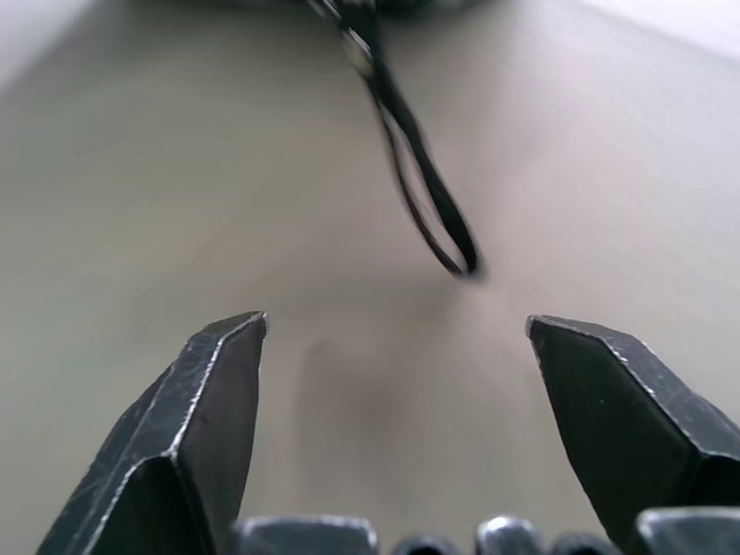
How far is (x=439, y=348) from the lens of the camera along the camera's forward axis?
0.113m

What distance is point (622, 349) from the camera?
73 millimetres

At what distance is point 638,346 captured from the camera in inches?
2.90

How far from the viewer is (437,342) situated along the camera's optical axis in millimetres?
114

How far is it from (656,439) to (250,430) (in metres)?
0.064

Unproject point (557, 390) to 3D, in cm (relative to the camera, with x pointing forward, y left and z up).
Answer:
(8.9, -3.8, -2.2)

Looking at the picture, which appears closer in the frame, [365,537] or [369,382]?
[365,537]

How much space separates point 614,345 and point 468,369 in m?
0.039

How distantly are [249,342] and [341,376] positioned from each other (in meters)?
0.032

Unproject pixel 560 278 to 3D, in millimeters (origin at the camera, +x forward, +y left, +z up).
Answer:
(120, -52, 0)

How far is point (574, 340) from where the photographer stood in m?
0.084

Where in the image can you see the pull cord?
[422,186]

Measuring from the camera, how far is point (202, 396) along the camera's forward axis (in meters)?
0.065

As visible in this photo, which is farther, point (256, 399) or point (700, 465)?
point (256, 399)

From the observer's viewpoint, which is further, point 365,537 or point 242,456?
point 242,456

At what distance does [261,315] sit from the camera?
3.72 inches

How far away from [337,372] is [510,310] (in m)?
0.047

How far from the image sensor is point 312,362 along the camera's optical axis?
0.369 ft
